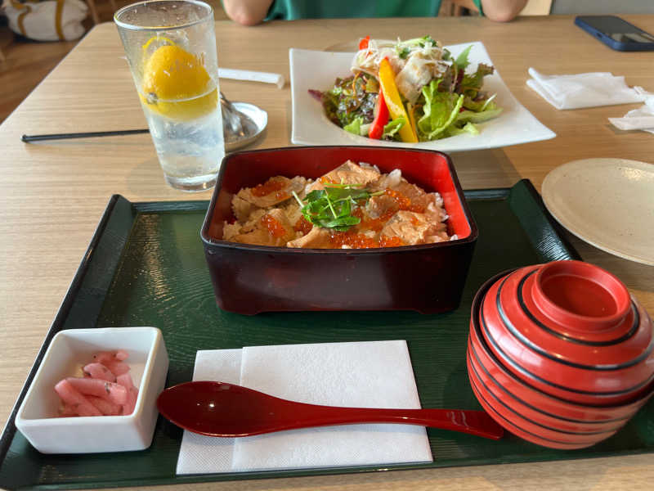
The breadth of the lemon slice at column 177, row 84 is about 5.6 centimetres.
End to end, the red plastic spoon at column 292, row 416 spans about 17.4 centimetres.
